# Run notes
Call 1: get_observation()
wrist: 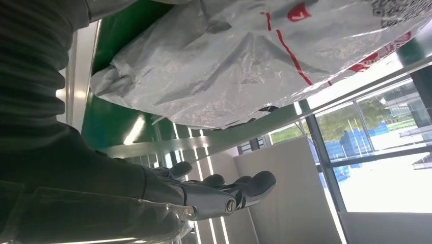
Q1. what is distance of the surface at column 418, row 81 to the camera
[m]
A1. 2.45 m.

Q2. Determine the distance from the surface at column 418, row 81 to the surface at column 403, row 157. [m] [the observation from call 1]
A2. Straight line: 0.92 m.

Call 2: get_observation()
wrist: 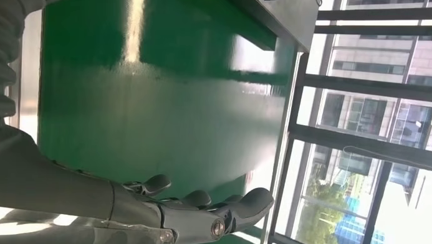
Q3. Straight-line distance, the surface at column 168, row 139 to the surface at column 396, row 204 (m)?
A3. ~3.34 m

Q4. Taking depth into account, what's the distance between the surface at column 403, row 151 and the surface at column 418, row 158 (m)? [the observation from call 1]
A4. 0.15 m

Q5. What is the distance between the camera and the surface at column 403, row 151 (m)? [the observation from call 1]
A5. Approximately 2.64 m.

